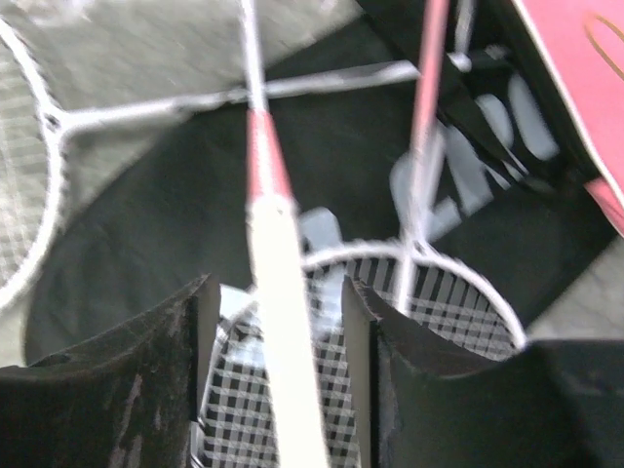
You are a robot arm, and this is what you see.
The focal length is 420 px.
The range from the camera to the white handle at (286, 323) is 8.3 in.
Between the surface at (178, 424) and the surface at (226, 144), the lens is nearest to the surface at (178, 424).
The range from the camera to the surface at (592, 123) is 8.1 in.
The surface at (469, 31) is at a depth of 8.9 in.
